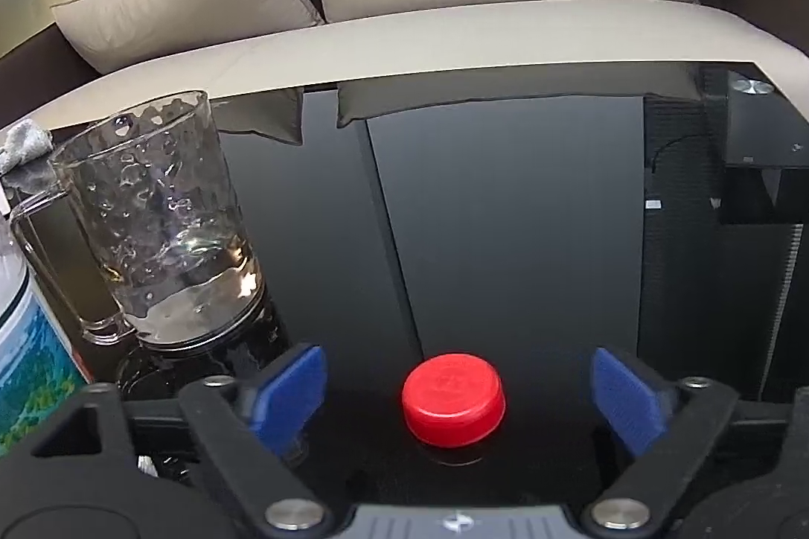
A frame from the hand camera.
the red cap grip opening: 4 centimeters
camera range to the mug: 20 centimeters
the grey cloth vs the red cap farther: the grey cloth
